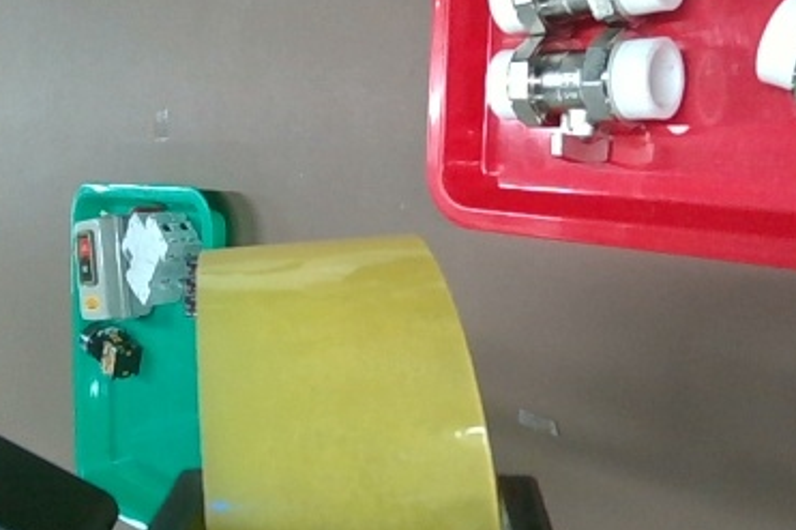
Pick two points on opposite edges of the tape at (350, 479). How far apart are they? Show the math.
True size: about 4.7 cm
Edges: (207, 494), (494, 478)
Apparent size = sqrt((494 - 207)^2 + (494 - 478)^2) = 287 px
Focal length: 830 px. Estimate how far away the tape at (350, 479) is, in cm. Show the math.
Depth = focal length * true size / apparent size = 830 * 4.7 / 287 = 13.6 cm
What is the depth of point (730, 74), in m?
0.41
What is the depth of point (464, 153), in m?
0.52
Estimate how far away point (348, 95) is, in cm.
61.2
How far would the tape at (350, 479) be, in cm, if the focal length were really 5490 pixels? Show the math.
Depth = focal length * true size / apparent size = 5490 * 4.7 / 287 = 89.9 cm
